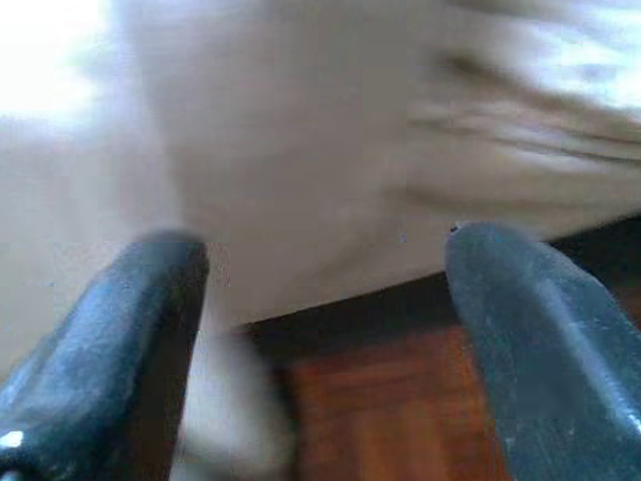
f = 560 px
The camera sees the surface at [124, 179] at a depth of 138 millimeters.
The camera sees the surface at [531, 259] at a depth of 79 millimeters.
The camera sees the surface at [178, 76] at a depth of 135 millimeters.
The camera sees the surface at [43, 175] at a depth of 141 millimeters.
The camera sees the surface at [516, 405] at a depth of 73 millimeters.
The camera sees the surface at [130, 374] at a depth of 61 millimeters.
